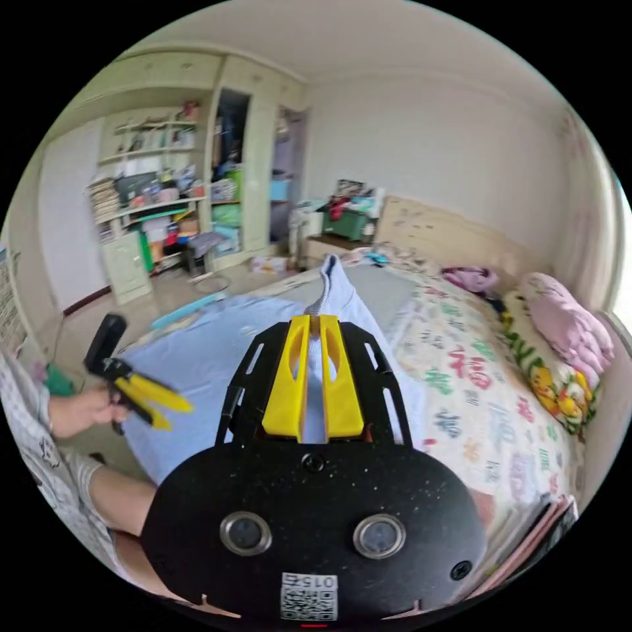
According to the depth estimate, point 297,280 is 151 centimeters from the camera.
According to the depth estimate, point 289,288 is 136 centimeters from the camera.
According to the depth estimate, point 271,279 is 303 centimeters from the camera.
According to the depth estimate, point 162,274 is 294 centimeters from the camera.
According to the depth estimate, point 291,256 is 341 centimeters from the camera.
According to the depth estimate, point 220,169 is 237 centimeters from the camera.
